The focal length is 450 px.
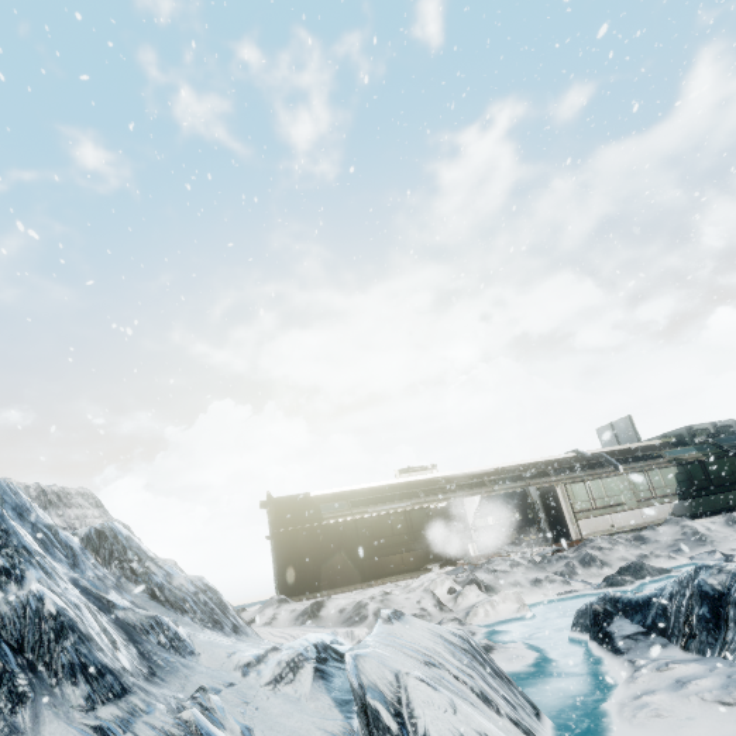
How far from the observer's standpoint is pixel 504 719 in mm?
4945

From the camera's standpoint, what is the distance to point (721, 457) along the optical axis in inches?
990

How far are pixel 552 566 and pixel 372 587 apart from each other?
6.98m

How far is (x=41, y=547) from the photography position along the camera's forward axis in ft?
23.6

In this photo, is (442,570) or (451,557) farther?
(451,557)

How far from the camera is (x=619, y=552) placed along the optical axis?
1742 centimetres

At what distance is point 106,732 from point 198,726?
2.76 ft

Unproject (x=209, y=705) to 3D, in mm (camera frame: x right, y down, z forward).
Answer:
(-1838, 3943, 4886)

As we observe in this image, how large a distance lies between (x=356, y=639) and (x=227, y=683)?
18.4 feet

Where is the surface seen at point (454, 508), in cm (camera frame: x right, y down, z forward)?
(397, 667, 2062)

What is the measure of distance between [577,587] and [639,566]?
7.11ft

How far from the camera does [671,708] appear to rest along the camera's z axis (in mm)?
5238

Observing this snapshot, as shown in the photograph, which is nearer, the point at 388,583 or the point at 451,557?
the point at 388,583

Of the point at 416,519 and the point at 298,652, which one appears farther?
the point at 416,519

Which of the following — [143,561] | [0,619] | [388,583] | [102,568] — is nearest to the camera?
[0,619]

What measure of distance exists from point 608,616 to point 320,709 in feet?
20.9

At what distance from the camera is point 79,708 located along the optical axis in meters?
4.15

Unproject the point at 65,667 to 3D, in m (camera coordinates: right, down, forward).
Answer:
(-3.19, 3.19, 4.41)

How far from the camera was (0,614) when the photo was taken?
16.1ft

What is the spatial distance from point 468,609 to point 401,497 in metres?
13.2

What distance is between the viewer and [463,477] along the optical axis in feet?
79.5

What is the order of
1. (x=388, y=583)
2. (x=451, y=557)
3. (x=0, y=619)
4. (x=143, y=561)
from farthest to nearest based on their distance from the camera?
(x=451, y=557) > (x=388, y=583) > (x=143, y=561) > (x=0, y=619)

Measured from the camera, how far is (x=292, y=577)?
18129mm
